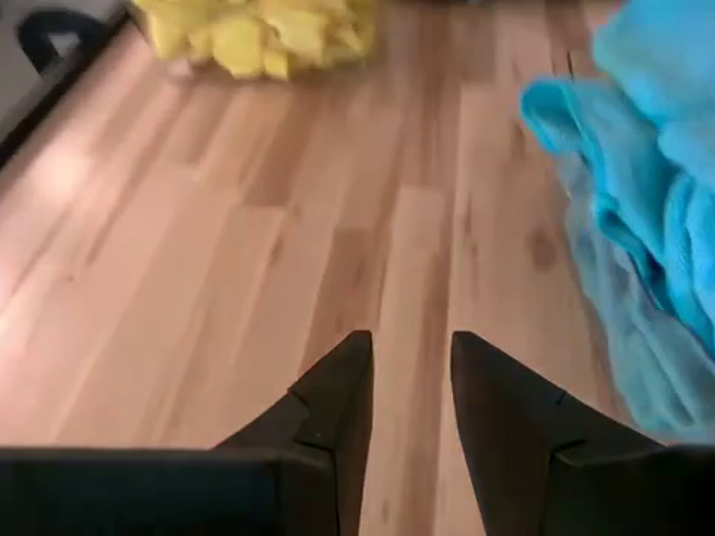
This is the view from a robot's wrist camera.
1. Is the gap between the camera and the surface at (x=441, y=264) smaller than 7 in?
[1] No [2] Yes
1
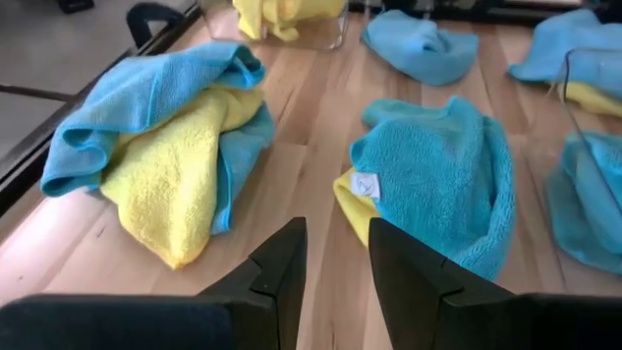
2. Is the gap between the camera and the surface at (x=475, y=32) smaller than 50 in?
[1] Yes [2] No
1
